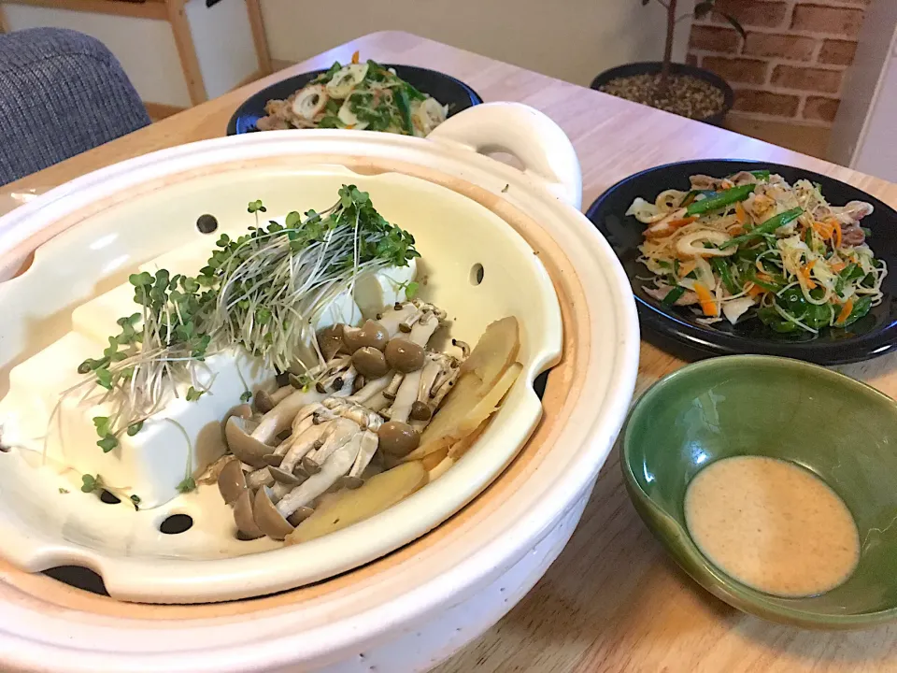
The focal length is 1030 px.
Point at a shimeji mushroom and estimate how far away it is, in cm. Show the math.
Location: (265, 428)
Opposite edges: (232, 452), (316, 391)
Apparent size = sqrt((316 - 232)**2 + (452 - 391)**2) = 104 px
Physical size ~ 5.4 cm
Depth = focal length * physical size / apparent size = 1030 * 5.4 / 104 = 53.5 cm
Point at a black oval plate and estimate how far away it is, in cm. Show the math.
Location: (406, 73)
Opposite edges: (236, 108), (476, 92)
Apparent size = sqrt((476 - 236)**2 + (108 - 92)**2) = 241 px
Physical size ~ 20.2 cm
Depth = focal length * physical size / apparent size = 1030 * 20.2 / 241 = 86.3 cm
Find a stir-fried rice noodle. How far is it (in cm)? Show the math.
Location: (761, 253)
Opposite edges: (626, 212), (886, 274)
Apparent size = sqrt((886 - 626)**2 + (274 - 212)**2) = 267 px
Physical size ~ 18.0 cm
Depth = focal length * physical size / apparent size = 1030 * 18.0 / 267 = 69.4 cm
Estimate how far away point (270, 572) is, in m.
0.443
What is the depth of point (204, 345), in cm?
54.1
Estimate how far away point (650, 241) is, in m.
0.726
